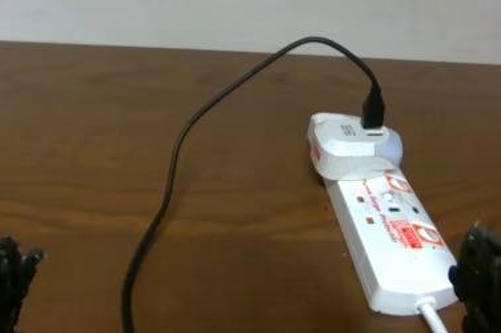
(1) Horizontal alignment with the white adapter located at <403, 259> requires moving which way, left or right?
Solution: right
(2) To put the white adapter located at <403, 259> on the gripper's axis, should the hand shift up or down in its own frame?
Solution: down
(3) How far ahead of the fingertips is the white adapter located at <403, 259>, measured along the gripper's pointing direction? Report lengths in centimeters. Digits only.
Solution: 14.3
